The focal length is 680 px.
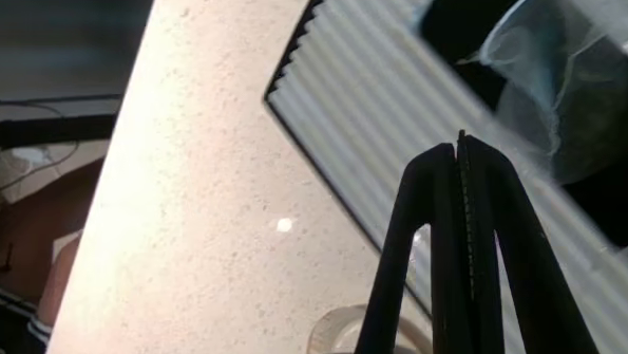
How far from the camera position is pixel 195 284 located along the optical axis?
0.549 meters

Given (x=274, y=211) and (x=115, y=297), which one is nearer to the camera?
(x=274, y=211)

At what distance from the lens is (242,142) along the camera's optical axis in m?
0.472

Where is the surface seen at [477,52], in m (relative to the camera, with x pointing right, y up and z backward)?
(0.036, 0.028, -0.148)

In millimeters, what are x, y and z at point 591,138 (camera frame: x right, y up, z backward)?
(54, 7, -128)

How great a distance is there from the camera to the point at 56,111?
6.388ft

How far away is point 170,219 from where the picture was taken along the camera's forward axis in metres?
0.563

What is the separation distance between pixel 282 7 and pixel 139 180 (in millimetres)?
234

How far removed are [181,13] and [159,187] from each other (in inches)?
5.64

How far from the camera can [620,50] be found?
12.0 centimetres

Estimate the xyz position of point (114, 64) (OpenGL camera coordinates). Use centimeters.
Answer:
(-55.6, 31.6, -202.4)

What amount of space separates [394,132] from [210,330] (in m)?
0.413

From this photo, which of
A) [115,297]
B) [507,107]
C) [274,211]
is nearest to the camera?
[507,107]

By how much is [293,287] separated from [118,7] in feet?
5.258

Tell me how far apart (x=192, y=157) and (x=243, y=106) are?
80 millimetres

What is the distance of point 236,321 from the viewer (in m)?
0.513

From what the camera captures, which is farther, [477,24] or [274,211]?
[274,211]

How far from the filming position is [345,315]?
1.354 ft

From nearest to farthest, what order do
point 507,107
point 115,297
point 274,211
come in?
point 507,107 → point 274,211 → point 115,297

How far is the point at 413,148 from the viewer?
0.161 meters

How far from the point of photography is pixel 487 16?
14.6cm

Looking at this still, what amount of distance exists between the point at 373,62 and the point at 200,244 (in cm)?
38.8

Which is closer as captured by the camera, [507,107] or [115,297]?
[507,107]
